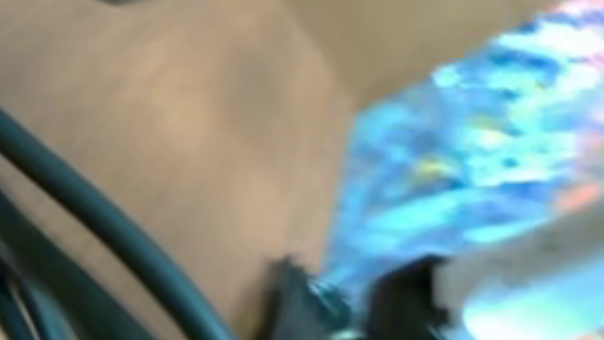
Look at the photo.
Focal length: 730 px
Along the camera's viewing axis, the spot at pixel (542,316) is 36.8 cm out.
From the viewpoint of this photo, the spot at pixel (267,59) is 78.8 cm away.
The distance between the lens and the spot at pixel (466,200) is 103.9 cm.
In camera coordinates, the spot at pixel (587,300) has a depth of 36.0 cm.
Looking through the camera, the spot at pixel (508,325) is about 37.3 cm away.
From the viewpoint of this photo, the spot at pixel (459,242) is 107.5 cm away.
